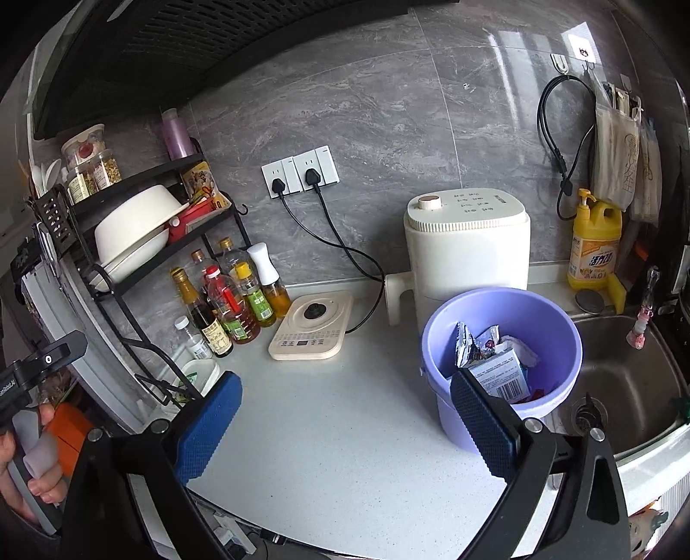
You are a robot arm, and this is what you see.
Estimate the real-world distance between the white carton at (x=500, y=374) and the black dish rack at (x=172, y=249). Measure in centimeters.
58.1 centimetres.

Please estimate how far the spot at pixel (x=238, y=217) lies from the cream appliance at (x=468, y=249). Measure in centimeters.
56.2 centimetres.

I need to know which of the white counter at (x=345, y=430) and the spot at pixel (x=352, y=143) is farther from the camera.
The spot at pixel (x=352, y=143).

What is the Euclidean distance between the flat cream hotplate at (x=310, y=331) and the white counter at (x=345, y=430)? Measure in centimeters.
25.7 centimetres.

